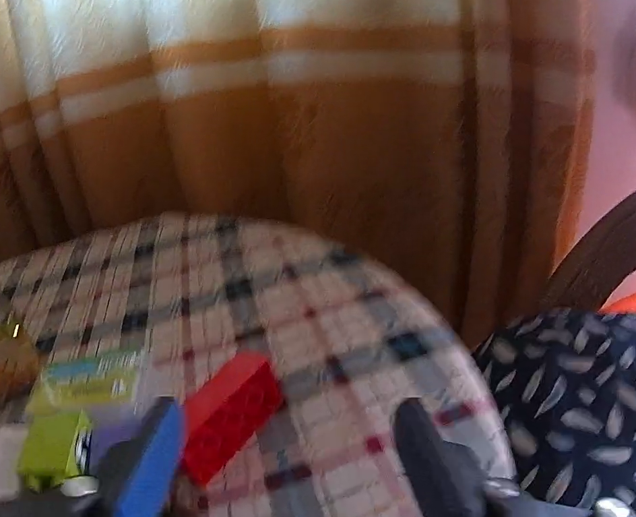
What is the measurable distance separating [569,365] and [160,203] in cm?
54.3

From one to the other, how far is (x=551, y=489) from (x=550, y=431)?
0.045m

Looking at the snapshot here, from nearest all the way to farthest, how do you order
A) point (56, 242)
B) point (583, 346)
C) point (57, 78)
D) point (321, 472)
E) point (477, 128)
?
point (321, 472) < point (583, 346) < point (477, 128) < point (57, 78) < point (56, 242)

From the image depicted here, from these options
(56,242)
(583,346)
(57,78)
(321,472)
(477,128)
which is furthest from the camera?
(56,242)

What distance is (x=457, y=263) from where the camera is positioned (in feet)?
1.590

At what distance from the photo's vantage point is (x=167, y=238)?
0.390 metres

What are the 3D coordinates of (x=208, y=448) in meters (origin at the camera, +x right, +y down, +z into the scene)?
(-0.048, 0.084, 0.165)

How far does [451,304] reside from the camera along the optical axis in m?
0.509

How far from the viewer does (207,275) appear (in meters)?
0.325

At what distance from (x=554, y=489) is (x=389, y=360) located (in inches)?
5.82

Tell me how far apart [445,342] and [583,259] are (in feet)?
0.833

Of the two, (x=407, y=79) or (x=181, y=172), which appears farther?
(x=181, y=172)

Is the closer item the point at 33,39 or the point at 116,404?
the point at 116,404

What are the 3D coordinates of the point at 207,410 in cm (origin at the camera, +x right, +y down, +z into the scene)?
(-4.8, 6.7, 16.9)

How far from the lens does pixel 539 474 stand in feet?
0.728

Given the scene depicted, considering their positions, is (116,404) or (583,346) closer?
(116,404)

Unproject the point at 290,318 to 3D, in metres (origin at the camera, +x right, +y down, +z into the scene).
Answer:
(-0.018, 0.038, 0.264)

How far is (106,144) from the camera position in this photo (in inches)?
19.57

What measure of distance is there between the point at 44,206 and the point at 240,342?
20.95 inches

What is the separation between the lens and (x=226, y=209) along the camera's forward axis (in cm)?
52.1

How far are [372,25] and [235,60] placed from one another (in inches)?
6.96

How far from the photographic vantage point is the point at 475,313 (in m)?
0.482

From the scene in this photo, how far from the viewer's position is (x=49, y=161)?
515 millimetres
